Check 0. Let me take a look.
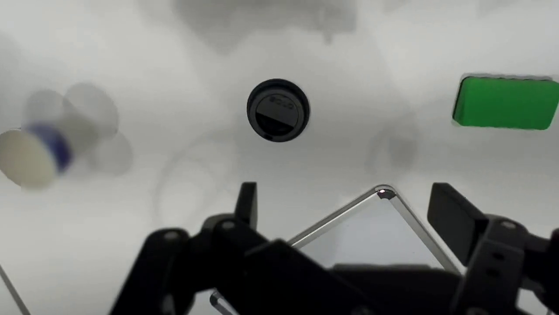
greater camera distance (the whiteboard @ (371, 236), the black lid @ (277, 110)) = whiteboard
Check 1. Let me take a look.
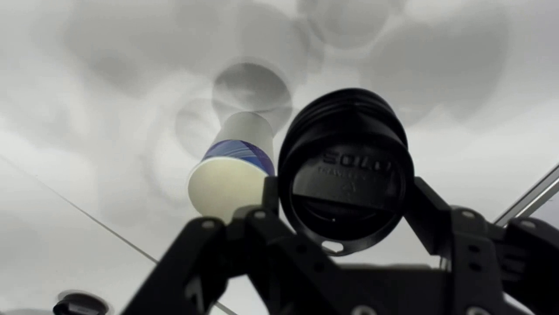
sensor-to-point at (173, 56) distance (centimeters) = 28
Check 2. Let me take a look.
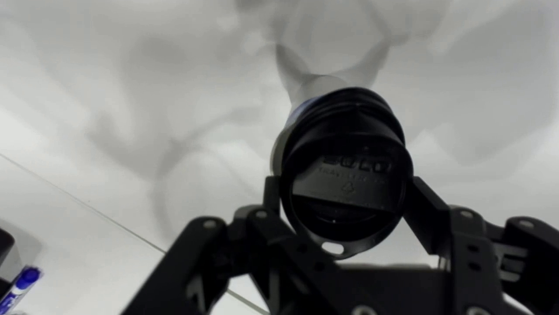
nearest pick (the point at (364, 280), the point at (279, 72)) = point at (364, 280)
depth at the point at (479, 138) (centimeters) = 27
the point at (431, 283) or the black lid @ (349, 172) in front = point at (431, 283)
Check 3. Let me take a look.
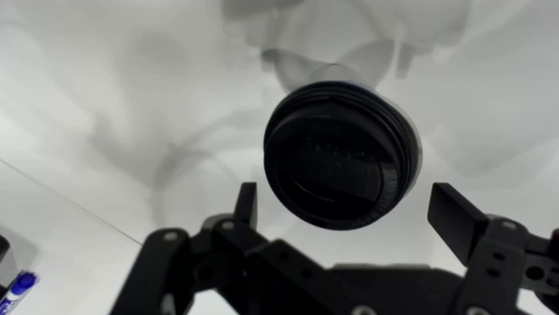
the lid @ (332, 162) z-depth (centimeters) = 15
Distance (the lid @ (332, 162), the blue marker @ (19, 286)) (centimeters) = 41
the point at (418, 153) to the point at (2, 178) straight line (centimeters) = 36
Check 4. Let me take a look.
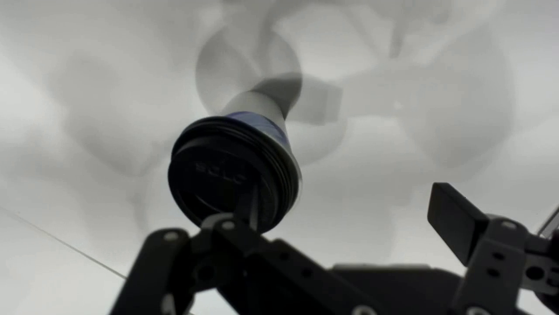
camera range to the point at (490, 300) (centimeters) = 7
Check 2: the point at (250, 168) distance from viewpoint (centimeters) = 29
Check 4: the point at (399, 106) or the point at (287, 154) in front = point at (287, 154)
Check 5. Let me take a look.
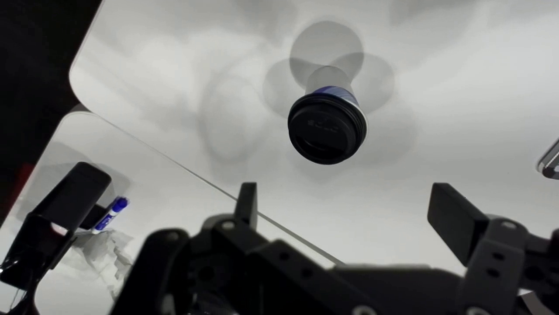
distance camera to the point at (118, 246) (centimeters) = 63
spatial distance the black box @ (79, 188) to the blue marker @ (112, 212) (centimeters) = 10
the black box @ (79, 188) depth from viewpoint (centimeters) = 47
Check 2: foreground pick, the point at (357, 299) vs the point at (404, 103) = point at (357, 299)
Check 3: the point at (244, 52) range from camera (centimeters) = 23
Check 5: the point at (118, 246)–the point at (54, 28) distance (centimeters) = 100
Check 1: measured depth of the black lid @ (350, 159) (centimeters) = 14
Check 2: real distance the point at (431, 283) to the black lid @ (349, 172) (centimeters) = 6
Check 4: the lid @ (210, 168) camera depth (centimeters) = 17
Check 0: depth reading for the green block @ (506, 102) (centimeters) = 37
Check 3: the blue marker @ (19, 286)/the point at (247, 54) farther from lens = blue marker @ (19, 286)
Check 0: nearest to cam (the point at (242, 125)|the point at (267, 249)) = point at (267, 249)
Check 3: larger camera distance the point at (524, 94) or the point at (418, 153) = point at (524, 94)
